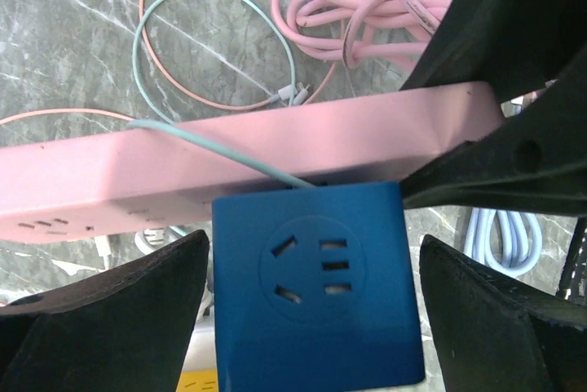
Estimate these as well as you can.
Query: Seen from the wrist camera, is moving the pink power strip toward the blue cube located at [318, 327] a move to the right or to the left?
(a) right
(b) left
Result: a
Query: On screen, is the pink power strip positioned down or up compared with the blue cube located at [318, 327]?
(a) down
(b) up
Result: b
